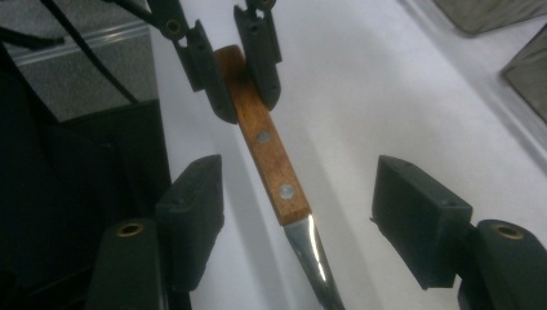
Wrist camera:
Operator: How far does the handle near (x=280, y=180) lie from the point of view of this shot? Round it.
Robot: 11 centimetres
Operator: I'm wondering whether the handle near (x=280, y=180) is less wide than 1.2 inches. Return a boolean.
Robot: True
